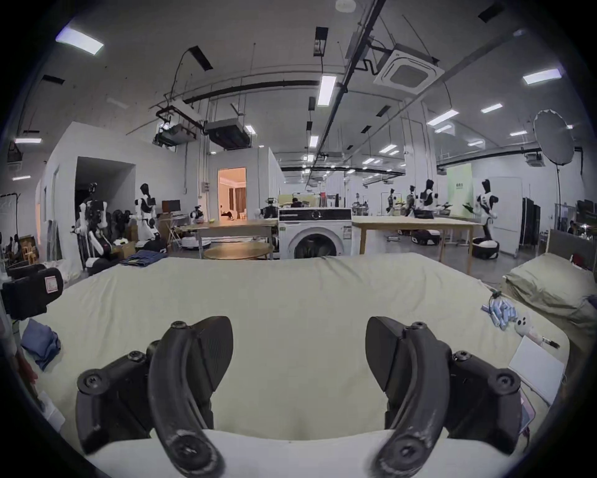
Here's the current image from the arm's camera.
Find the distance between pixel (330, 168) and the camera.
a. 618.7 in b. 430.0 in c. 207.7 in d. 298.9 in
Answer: d
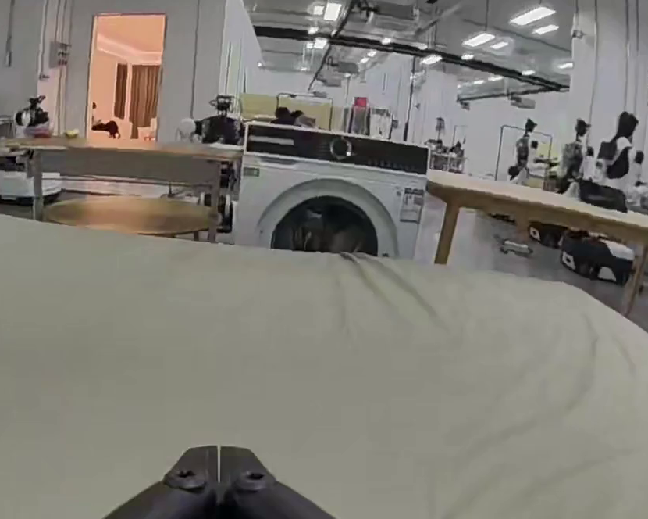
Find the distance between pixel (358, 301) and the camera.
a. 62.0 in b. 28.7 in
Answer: b
